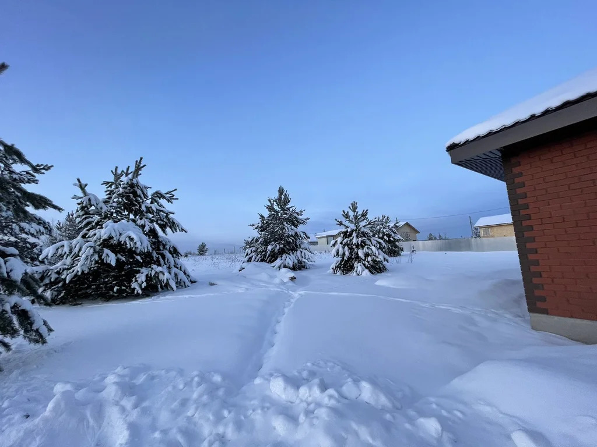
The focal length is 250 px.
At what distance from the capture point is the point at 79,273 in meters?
5.46

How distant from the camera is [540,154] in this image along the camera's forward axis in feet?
11.6

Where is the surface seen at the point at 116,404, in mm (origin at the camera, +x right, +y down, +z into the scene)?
(-1398, 1389, 1887)

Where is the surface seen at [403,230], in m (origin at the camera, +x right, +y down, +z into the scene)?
(18.30, 1.17, 42.75)

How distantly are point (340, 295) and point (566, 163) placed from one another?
4339 millimetres

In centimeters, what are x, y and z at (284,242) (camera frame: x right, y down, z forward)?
(-70, 96, 1248)

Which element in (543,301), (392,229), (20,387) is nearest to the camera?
(20,387)

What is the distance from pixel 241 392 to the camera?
210 cm

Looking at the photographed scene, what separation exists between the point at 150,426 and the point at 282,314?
2882 millimetres

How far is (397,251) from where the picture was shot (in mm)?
16641

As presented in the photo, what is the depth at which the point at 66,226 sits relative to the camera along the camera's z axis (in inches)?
649

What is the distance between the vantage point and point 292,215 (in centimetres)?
1302

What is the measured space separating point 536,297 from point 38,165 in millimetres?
10400

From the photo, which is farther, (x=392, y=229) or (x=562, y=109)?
(x=392, y=229)

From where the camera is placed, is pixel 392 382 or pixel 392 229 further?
pixel 392 229

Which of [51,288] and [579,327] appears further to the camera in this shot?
[51,288]

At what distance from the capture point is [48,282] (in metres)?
5.53

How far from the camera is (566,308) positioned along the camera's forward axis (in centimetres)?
330

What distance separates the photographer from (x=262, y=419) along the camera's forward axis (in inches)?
69.2

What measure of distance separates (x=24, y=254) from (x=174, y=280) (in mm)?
3592

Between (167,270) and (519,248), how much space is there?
7433 millimetres

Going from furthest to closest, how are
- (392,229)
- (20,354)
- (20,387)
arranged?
(392,229)
(20,354)
(20,387)

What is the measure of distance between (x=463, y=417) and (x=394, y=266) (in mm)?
10626
